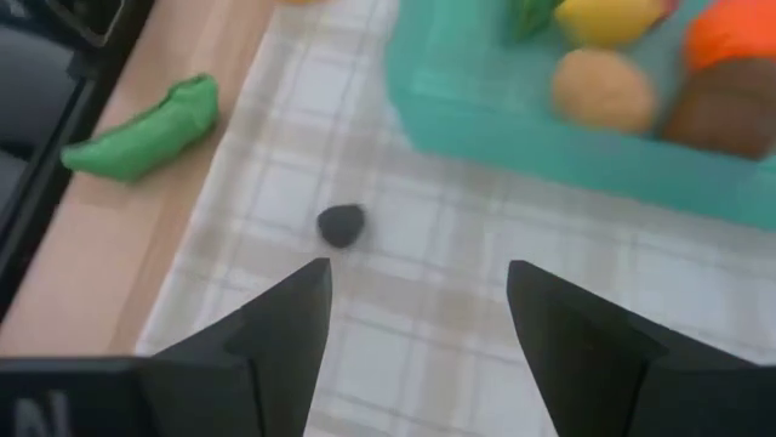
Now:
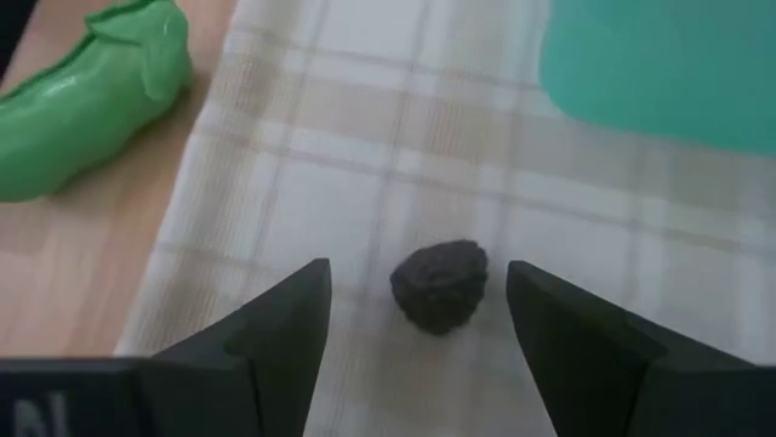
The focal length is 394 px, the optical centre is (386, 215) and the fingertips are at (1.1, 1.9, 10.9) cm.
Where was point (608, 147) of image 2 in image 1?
[433, 163]
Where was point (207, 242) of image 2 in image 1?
[225, 204]
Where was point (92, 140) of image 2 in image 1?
[164, 148]
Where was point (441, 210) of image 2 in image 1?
[346, 193]
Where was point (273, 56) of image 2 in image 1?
[265, 109]
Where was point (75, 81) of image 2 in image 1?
[158, 119]
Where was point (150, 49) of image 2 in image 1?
[199, 104]
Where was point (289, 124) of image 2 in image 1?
[271, 146]
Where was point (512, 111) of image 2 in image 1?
[387, 144]
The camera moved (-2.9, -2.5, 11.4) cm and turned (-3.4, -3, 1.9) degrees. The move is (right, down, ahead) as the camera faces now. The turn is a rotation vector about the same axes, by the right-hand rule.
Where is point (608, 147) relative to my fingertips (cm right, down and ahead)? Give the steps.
In image 1: (433, 163)
Lens distortion: small
Corrected for the turn = (433, 163) rotated by (3.4, 3, -1.9) degrees = (452, 137)
Parallax in x = 452 - 608 = -156 px
Pixels from centre = 452 - 386 = 66 px
Depth = (focal length * move right - pixels from centre * move ahead) / parallax = (394 * (-2.9) - 66 * 11.4) / (-156) = (-1142.6 - 752.4) / (-156) = -1895 / (-156) = 12.1 cm
Right of the camera = (x - centre x) * depth / focal length = (608 - 386) * 12.1 / 394 = 6.8 cm
Down from the camera = (y - centre y) * depth / focal length = (147 - 215) * 12.1 / 394 = -2.1 cm
From the fingertips = (right, down, depth) - fingertips = (6.8, -2.1, 12.1) - (1.1, 1.9, 10.9) = (5.7, -4.0, 1.2) cm
Between the fingers? no
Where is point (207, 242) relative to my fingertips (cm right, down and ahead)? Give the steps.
In image 1: (225, 204)
Lens distortion: small
Corrected for the turn = (225, 204) rotated by (3.4, 3, -1.9) degrees = (248, 186)
Parallax in y = 186 - 242 = -56 px
Pixels from centre = 186 - 215 = -29 px
Depth = (focal length * move down - pixels from centre * move ahead) / parallax = (394 * (-2.5) - (-29) * 11.4) / (-56) = (-985 - (-330.6)) / (-56) = -654.4 / (-56) = 11.7 cm
Right of the camera = (x - centre x) * depth / focal length = (207 - 386) * 11.7 / 394 = -5.3 cm
Down from the camera = (y - centre y) * depth / focal length = (242 - 215) * 11.7 / 394 = 0.8 cm
From the fingertips = (right, down, depth) - fingertips = (-5.3, 0.8, 11.7) - (1.1, 1.9, 10.9) = (-6.4, -1.1, 0.8) cm
Between the fingers? no
